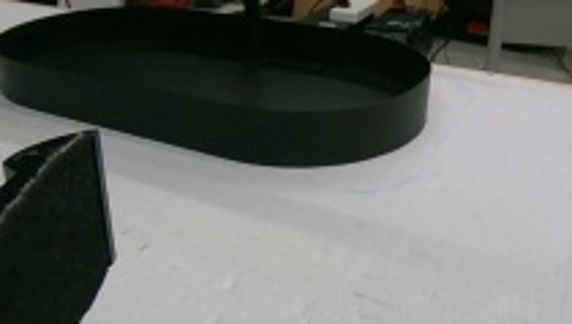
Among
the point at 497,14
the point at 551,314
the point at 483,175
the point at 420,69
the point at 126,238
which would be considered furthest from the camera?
the point at 497,14

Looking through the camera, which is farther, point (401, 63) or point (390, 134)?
point (401, 63)

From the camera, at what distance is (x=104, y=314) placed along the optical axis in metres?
0.198

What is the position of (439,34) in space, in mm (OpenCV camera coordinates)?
(766, -637, 2884)

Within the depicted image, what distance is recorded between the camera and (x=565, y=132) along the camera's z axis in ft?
1.083

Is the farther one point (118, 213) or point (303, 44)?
point (303, 44)

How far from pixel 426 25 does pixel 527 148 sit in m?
2.068

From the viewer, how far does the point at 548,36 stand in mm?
1746

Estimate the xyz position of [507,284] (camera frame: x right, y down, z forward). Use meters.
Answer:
(0.079, 0.043, 0.210)

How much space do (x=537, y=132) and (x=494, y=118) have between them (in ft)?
0.088

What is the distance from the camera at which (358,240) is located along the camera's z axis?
235mm

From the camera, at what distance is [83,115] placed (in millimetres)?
341

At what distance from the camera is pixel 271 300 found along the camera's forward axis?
204 millimetres

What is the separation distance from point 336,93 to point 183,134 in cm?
11.7

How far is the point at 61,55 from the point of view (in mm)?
454

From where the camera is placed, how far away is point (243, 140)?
0.958 feet

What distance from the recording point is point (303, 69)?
42.5 centimetres

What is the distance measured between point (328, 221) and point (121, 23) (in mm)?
308

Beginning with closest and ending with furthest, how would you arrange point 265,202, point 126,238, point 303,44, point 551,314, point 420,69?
point 551,314
point 126,238
point 265,202
point 420,69
point 303,44

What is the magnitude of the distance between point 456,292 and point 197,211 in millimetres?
112

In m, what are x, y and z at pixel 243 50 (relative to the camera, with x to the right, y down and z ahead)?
(-0.031, -0.085, 0.447)
